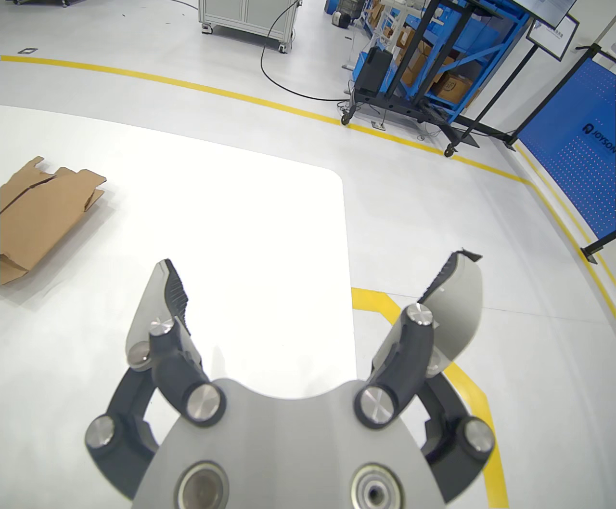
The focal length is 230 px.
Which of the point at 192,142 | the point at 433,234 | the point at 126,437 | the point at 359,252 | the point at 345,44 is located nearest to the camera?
the point at 126,437

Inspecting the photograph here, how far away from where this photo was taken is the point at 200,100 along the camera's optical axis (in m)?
1.627

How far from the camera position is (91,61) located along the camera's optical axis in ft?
5.421

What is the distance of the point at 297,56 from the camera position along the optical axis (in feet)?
8.153

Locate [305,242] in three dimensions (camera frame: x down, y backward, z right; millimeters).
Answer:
(-9, -344, 13)

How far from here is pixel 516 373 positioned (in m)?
0.992

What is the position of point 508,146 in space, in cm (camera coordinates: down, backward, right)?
(-117.5, -243.5, 244.8)

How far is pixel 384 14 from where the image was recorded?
2.240m

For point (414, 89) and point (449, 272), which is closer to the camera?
point (449, 272)

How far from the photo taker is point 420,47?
6.688 ft

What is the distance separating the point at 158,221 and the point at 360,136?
184.1cm

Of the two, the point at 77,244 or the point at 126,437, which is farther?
the point at 77,244

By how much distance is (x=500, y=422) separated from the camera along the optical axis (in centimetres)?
86.2

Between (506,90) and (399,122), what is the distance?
121.5 cm

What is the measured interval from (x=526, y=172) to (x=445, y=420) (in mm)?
3324

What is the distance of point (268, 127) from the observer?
160.2 centimetres

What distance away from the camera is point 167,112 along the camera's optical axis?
147.9 centimetres

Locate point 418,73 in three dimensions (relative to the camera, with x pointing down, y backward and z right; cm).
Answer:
(-171.0, -212.1, 120.8)

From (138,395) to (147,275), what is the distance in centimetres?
23.0

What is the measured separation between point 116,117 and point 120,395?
6.071 ft

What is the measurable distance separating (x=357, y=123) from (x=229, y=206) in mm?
1945

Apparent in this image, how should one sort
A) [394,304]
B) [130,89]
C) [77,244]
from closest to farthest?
[77,244] → [394,304] → [130,89]

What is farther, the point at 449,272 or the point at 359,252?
the point at 359,252
